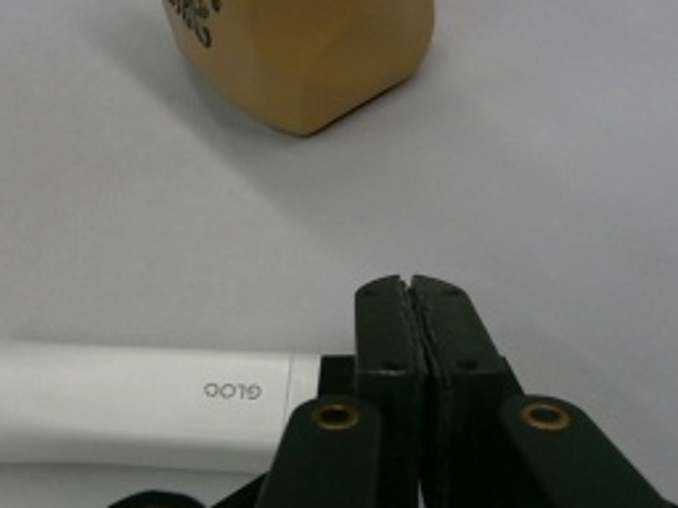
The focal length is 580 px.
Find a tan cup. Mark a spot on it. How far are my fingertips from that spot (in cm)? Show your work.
Where the fingertips would meet: pixel (402, 318), depth ~ 11.2 cm
Tan cup: pixel (292, 41), depth ~ 13.6 cm
Ahead = object depth - fingertip depth = 13.6 - 11.2 = 2.4 cm
Right of the fingertips ~ -2.4 cm
Down from the fingertips ~ -6.4 cm
Straight-line distance = sqrt(ahead**2 + right**2 + down**2) = sqrt(2.4**2 + (-2.4)**2 + (-6.4)**2) = 7.2 cm
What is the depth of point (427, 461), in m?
0.080
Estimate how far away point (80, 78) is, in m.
0.186
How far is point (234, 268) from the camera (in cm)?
14.2
